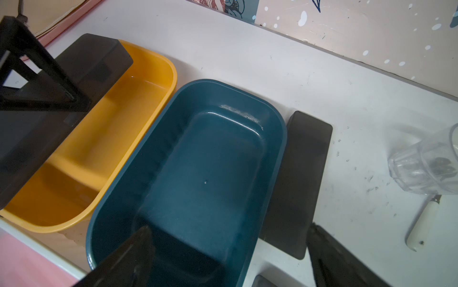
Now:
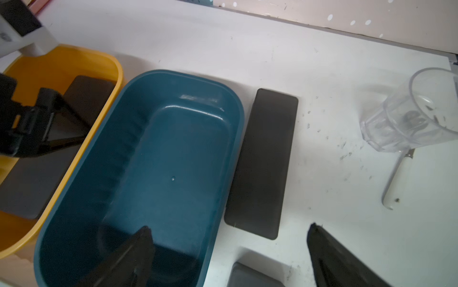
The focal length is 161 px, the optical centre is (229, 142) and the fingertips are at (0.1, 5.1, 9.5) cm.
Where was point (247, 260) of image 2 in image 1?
[270, 275]
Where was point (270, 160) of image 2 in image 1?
[302, 181]
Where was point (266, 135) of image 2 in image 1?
[299, 156]
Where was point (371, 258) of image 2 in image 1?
out of view
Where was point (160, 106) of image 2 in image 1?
[201, 111]
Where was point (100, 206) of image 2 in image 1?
[137, 197]
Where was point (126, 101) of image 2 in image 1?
[176, 104]
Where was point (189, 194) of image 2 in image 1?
[220, 199]
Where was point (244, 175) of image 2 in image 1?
[277, 191]
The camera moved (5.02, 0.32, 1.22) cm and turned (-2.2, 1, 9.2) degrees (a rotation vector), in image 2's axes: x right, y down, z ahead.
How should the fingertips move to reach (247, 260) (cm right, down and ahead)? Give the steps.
In image 1: (270, 275)
Lens distortion: small
Corrected for the turn = (270, 275) rotated by (2.2, -1, -9.2) degrees = (285, 257)
Shift in x = 285 - 247 = 38 px
Pixels from centre = 285 - 229 = 56 px
Depth = (focal length * move right - pixels from centre * move ahead) / shift = (161 * 5.02 - 56 * 1.22) / 38 = (808.22 - 68.32) / 38 = 739.9 / 38 = 19.5 cm
Right of the camera: about 2.3 cm
Down from the camera: about 13.4 cm
Offset = (right, down, depth) - fingertips = (2.3, 13.4, 19.5) - (0.1, 5.1, 9.5) = (2.2, 8.3, 10.0) cm
Between the fingers? no
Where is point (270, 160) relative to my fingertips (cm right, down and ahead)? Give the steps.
In image 1: (302, 181)
Lens distortion: small
Corrected for the turn = (302, 181) rotated by (2.2, -1, -9.2) degrees = (303, 163)
Shift in x = 303 - 270 = 33 px
Pixels from centre = 303 - 229 = 74 px
Depth = (focal length * move right - pixels from centre * move ahead) / shift = (161 * 5.02 - 74 * 1.22) / 33 = (808.22 - 90.28) / 33 = 717.94 / 33 = 21.8 cm
Right of the camera = (x - centre x) * depth / focal length = (270 - 229) * 21.8 / 161 = 5.6 cm
Down from the camera = (y - centre y) * depth / focal length = (160 - 142) * 21.8 / 161 = 2.4 cm
Offset = (right, down, depth) - fingertips = (5.6, 2.4, 21.8) - (0.1, 5.1, 9.5) = (5.5, -2.7, 12.3) cm
Between the fingers? no
